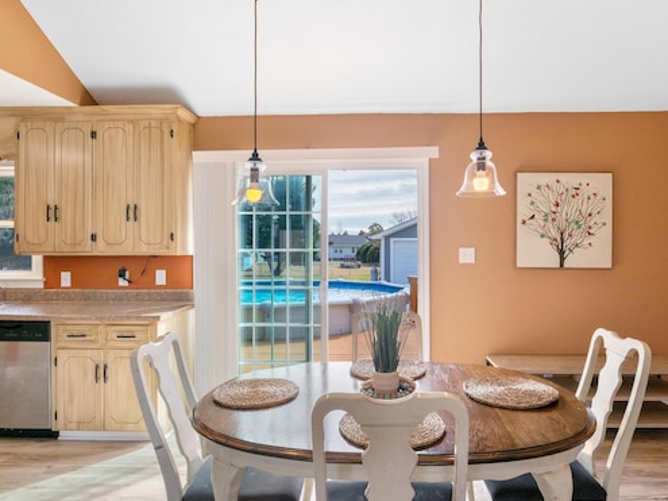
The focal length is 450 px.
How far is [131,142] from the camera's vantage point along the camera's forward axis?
341cm

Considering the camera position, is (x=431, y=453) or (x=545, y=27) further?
(x=545, y=27)

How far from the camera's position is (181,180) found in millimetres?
3500

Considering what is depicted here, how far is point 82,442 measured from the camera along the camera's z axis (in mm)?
3078

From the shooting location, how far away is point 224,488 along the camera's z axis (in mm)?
1377

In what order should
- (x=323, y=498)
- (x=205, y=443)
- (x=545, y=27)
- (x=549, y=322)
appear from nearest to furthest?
(x=323, y=498) < (x=205, y=443) < (x=545, y=27) < (x=549, y=322)

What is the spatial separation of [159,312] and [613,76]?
351cm

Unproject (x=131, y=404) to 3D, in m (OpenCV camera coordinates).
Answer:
(-1.32, 1.01, 3.05)

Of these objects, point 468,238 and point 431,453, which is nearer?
point 431,453

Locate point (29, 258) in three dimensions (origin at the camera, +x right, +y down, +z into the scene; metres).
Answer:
(-2.44, 0.07, 3.83)

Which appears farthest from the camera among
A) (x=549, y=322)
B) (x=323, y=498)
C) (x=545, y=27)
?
(x=549, y=322)

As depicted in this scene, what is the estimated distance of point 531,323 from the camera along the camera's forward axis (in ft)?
11.1

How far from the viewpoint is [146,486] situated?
249 centimetres

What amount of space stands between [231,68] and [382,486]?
9.73 ft

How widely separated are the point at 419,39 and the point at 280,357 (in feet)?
8.19

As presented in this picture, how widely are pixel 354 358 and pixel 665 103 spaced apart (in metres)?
3.00

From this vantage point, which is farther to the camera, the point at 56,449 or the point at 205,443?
the point at 56,449

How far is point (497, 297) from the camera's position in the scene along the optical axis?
11.1 feet

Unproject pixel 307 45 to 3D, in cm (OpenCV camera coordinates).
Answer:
(-17, -134, 303)

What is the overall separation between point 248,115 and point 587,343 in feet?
10.3

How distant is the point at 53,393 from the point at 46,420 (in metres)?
0.19

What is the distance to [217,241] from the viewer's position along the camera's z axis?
3589 millimetres

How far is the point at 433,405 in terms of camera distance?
100 cm
